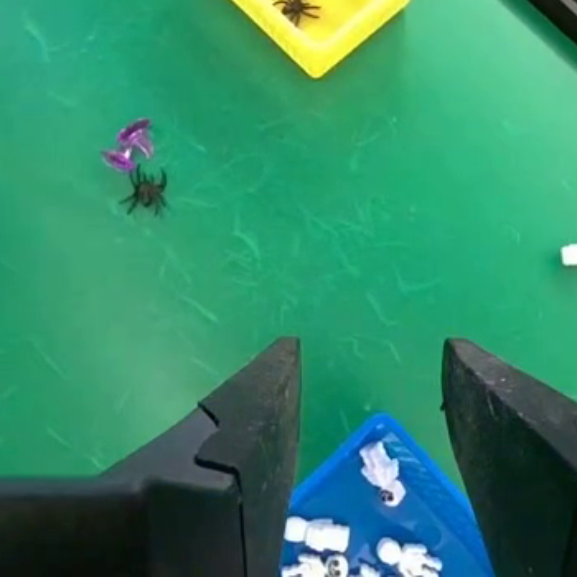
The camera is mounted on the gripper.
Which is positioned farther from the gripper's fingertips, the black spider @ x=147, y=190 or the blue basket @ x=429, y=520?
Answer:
black spider
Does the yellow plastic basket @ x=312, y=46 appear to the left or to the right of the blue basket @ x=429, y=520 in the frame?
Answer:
left
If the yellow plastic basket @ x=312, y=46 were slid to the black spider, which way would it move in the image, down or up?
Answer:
down
